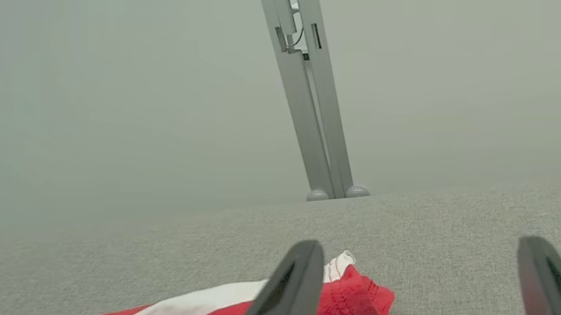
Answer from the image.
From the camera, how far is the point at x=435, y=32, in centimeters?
Approximately 68.7 centimeters.
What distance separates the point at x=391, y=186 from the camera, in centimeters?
Approximately 80.3 centimeters.
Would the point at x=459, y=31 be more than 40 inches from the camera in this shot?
No.
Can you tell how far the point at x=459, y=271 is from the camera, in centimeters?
Approximately 33.9 centimeters.
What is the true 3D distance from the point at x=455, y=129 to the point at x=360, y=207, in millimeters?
Approximately 332 millimeters.
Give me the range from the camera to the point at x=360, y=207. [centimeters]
Approximately 47.8 centimeters.
